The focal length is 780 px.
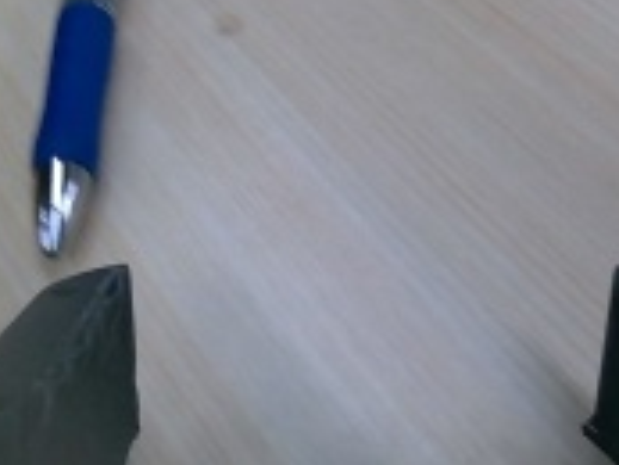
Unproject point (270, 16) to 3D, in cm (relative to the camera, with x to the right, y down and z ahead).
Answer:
(-0.8, -4.5, 16.4)

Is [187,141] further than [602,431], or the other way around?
[187,141]

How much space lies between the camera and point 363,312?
124 mm

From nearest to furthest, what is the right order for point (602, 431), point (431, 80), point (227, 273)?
point (602, 431) < point (227, 273) < point (431, 80)

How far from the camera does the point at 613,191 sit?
0.134 meters

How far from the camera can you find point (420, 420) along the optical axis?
0.373 feet

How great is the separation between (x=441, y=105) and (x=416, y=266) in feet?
0.116

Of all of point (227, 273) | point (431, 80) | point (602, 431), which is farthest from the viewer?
point (431, 80)

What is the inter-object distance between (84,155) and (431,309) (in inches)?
2.56

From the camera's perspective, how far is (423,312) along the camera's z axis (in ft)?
0.404

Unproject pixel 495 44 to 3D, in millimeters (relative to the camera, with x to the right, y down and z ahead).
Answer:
(37, -37, 155)

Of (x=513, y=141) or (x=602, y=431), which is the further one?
(x=513, y=141)

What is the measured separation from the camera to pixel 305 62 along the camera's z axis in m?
0.155

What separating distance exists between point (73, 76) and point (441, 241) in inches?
2.87

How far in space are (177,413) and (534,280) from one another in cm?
6.0

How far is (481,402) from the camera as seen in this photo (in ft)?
0.375

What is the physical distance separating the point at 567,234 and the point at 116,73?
92 mm

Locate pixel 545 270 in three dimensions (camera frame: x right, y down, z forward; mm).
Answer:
(38, 6, 126)

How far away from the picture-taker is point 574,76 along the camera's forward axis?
149 millimetres

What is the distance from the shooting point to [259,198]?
0.138 m

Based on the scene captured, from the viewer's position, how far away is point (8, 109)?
15.4 cm

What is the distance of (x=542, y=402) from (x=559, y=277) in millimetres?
22
